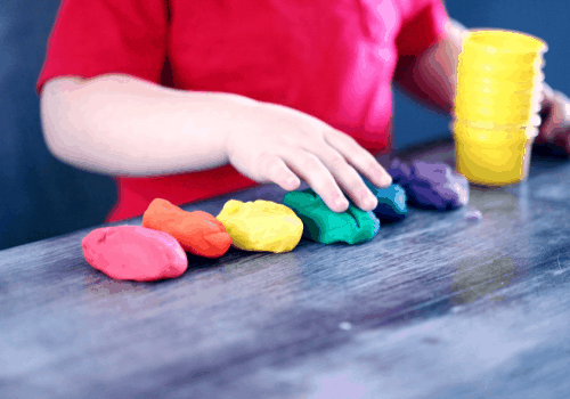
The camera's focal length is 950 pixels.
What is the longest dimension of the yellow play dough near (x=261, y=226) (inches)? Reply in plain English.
2.1 in or so.
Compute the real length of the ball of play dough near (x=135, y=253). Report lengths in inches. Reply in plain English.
About 2.5 in.
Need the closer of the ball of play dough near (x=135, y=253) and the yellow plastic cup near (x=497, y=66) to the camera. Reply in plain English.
The ball of play dough is nearer the lens.
